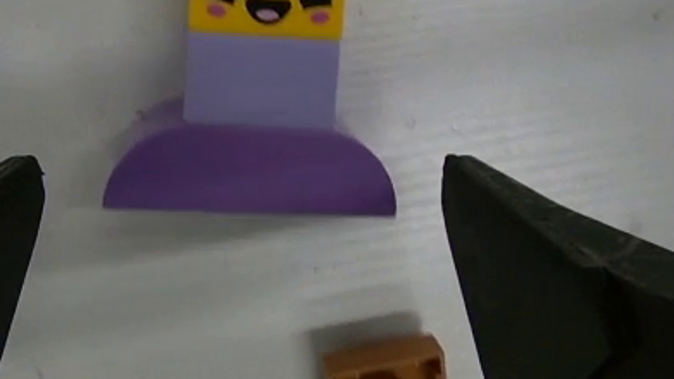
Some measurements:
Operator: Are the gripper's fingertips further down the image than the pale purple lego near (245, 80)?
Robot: Yes.
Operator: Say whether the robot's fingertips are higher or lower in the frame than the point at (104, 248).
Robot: Higher.
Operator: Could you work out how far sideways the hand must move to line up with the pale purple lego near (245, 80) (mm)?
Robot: Right by 2 mm.
